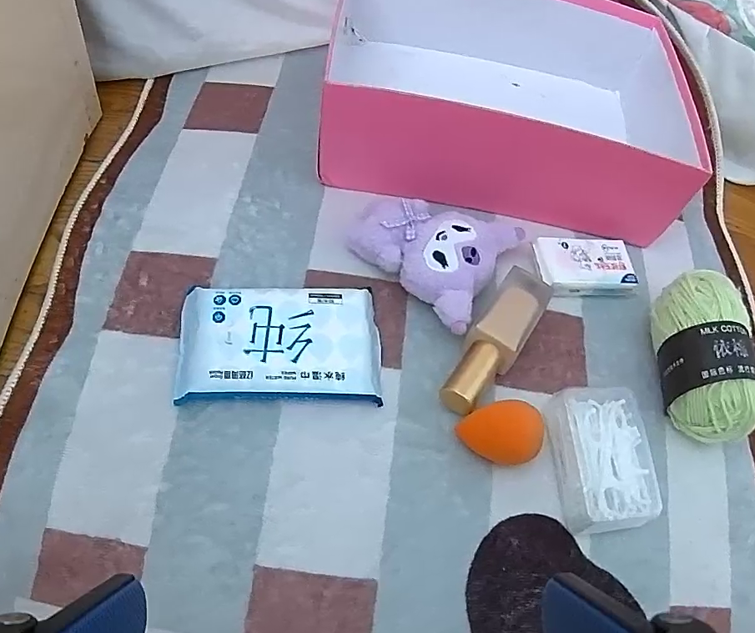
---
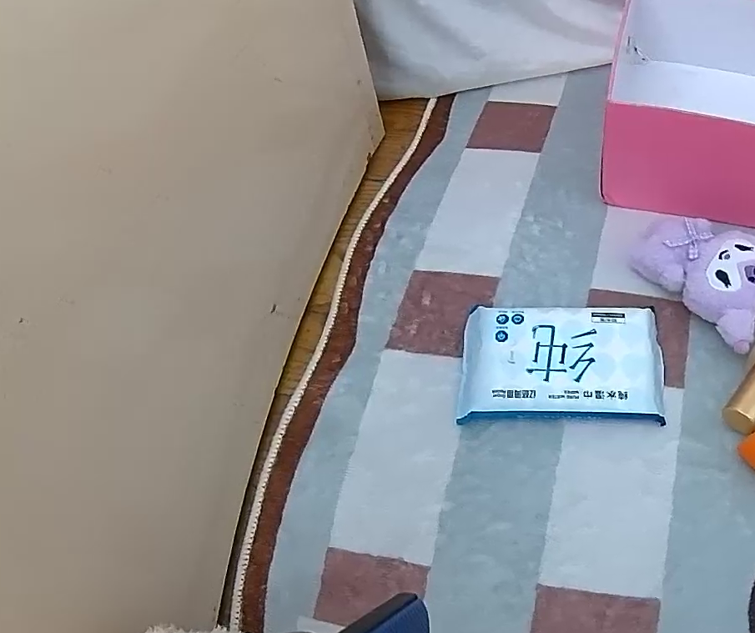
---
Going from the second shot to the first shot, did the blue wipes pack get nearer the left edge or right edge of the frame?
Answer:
left edge
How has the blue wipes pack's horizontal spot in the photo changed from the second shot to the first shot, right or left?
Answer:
left
